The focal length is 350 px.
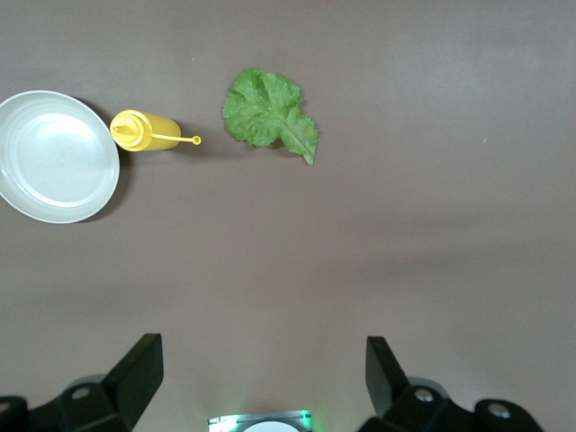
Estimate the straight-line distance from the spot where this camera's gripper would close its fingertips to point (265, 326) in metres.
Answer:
0.481

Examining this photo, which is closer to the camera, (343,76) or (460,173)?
(343,76)

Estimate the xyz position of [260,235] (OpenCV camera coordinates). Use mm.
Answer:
(-50, 30, 587)

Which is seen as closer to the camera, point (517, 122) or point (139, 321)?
point (517, 122)

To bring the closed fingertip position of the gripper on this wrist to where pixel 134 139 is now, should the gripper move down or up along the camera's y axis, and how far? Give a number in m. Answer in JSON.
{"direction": "up", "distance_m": 0.150}

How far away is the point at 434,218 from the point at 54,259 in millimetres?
646

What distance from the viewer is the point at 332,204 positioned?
58.0cm

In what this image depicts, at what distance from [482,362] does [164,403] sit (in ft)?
2.004

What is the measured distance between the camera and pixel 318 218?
1.916 feet

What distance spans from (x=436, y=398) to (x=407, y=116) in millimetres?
520

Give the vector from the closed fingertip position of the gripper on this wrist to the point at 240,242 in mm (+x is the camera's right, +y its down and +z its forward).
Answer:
(-72, -17, 424)

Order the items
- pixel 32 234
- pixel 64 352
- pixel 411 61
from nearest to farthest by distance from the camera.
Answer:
pixel 411 61 → pixel 32 234 → pixel 64 352

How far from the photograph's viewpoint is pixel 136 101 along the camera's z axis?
1.741ft

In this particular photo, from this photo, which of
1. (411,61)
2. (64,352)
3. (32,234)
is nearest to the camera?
(411,61)

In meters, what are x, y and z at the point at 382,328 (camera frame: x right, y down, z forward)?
(0.168, 0.204, 0.636)

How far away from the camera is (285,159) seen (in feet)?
1.839

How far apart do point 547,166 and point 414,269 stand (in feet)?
0.920

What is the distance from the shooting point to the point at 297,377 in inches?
25.62

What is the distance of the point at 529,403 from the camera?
2.248ft

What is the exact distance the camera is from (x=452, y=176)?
578mm

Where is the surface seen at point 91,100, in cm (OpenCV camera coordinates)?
(-30.4, -17.9, 52.7)

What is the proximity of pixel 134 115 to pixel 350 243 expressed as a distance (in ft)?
1.248

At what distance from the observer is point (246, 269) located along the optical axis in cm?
59.9

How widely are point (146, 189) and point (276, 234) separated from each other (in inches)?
8.83

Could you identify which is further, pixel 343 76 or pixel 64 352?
pixel 64 352

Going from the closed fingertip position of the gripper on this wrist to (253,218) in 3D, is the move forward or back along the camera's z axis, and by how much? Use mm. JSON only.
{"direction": "forward", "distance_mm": 415}

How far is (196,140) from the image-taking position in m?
0.416
